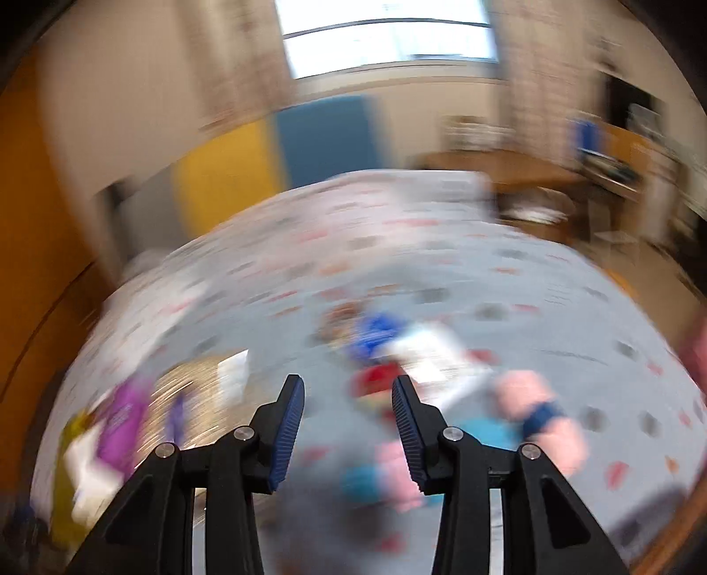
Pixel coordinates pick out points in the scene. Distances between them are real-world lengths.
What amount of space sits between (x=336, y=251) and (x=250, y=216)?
1.623 feet

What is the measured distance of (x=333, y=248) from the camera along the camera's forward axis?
1.739 feet

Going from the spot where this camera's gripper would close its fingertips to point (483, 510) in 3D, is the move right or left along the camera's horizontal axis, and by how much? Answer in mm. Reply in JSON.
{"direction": "right", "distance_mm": 31}

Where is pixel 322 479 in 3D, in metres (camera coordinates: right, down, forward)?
(-0.025, 0.178, 0.242)

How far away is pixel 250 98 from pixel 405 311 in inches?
41.46

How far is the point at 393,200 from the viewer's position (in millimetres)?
629

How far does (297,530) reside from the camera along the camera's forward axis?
0.655 ft

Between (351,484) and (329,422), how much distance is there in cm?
8.2

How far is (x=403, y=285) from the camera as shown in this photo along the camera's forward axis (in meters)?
0.436

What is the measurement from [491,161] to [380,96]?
555mm

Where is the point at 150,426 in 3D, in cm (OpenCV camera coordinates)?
(-20.4, 12.2, 20.7)

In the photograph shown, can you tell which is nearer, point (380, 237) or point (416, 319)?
point (416, 319)

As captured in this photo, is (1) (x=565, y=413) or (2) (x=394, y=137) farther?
(2) (x=394, y=137)

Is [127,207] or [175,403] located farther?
[127,207]

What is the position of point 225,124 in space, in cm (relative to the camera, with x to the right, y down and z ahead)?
(-51.8, -78.4, 86.7)

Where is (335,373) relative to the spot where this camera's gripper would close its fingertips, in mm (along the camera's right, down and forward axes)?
(-17, 47, 219)

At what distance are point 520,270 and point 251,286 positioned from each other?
0.541m

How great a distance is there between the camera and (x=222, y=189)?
0.851 metres

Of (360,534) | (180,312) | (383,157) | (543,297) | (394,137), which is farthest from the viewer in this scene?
(394,137)

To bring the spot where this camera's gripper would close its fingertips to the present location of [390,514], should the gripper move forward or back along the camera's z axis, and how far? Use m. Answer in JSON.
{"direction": "forward", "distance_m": 0.072}

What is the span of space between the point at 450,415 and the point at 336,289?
0.289 metres

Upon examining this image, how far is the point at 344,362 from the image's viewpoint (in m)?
0.358

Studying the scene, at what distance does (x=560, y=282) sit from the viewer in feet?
1.161

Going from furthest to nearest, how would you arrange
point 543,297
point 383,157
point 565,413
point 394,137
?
point 394,137
point 383,157
point 543,297
point 565,413

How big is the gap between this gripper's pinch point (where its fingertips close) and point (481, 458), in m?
0.077

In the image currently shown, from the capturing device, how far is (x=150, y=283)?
640mm

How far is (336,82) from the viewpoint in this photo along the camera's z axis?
2.946ft
